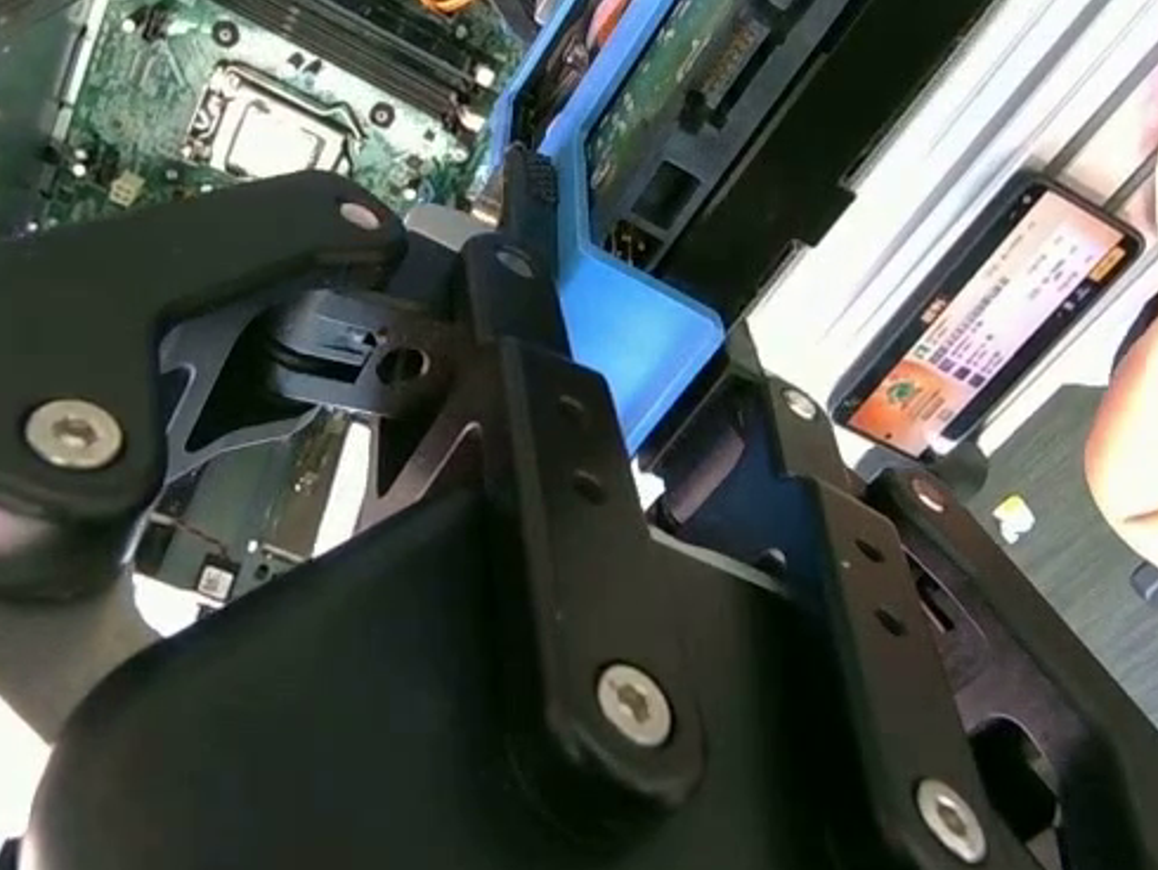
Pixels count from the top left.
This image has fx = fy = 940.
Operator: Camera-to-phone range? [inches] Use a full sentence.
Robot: As far as I can tell, the phone is 18.1 inches from the camera.
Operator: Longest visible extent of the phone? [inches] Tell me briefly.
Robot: The longest side of the phone is approximately 6.4 inches.
